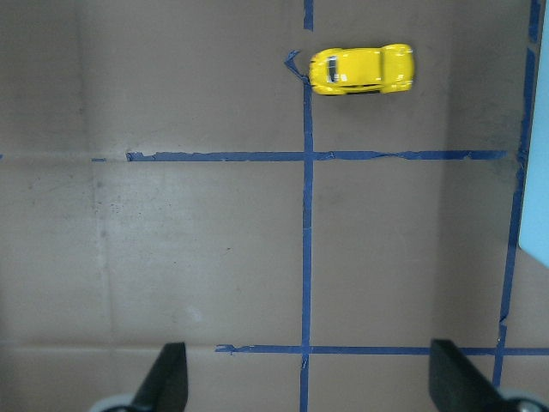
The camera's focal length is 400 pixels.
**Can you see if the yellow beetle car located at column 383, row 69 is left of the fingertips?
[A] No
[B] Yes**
A

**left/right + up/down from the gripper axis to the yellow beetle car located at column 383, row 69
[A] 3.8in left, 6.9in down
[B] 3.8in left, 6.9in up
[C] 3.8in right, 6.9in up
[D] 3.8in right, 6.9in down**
C

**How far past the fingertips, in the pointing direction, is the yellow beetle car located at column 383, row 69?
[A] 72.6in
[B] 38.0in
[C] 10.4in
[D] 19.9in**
C

